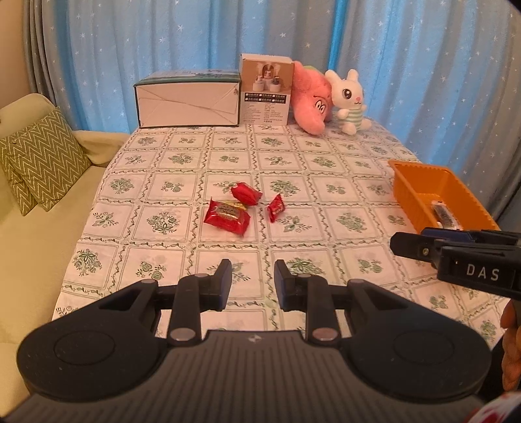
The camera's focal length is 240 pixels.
Relative to the camera, the orange tray sits at a depth of 45.7 cm.
The estimated depth of the red candy at column 275, row 207 from the camera is 37.5 cm.
The maximum extent of the red snack packet at column 225, row 216 is roughly 6.3 cm.
From the red candy at column 275, row 207 to the white bunny plush at column 346, row 91 it is 43.3 cm.
The red snack packet at column 225, row 216 is roughly 3.5 cm across.
The camera is separated from the red snack packet at column 225, row 216 by 33.7 cm.
Along the camera's viewing axis, the white bunny plush is 57.9 cm out.
